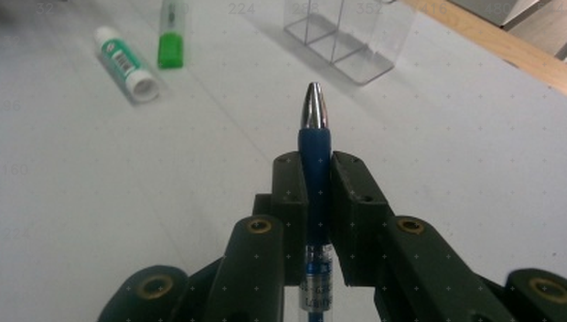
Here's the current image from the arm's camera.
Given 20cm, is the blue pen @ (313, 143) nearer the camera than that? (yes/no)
Yes
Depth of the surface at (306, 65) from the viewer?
Approximately 32.3cm
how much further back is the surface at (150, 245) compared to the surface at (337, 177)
Approximately 11.8cm
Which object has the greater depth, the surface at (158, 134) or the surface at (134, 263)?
The surface at (158, 134)
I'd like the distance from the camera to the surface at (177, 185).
Approximately 23.4cm
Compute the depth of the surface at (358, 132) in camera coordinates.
Approximately 27.3cm
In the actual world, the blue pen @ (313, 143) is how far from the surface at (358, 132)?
Approximately 18.7cm
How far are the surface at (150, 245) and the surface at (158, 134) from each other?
Approximately 9.6cm
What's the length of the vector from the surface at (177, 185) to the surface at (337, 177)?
Approximately 17.5cm
